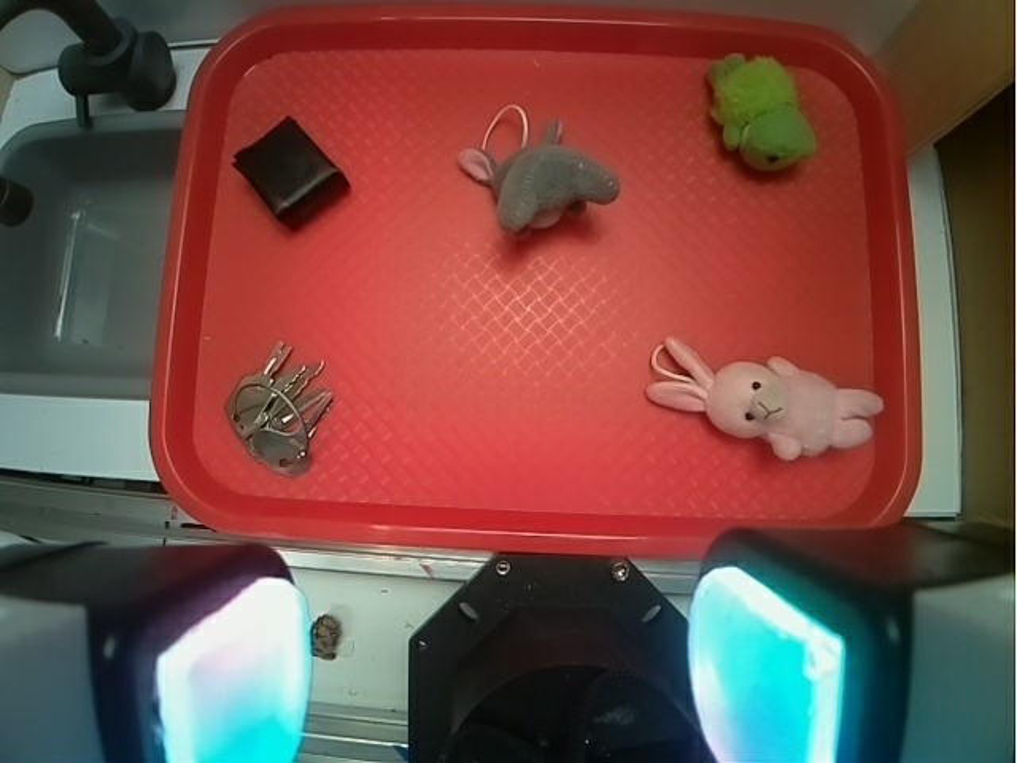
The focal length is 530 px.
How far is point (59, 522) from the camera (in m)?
0.283
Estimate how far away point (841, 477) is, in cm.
28.0
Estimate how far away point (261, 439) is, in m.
0.278
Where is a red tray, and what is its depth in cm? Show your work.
Pixel: (525, 479)
Opposite edges: (167, 265), (914, 293)
Size in pixels = sqrt((914 - 167)^2 + (293 - 265)^2) = 748 px
Actual size ≈ 42.3 cm
Depth = focal length * actual size / size in pixels = 530 * 42.3 / 748 = 30.0 cm
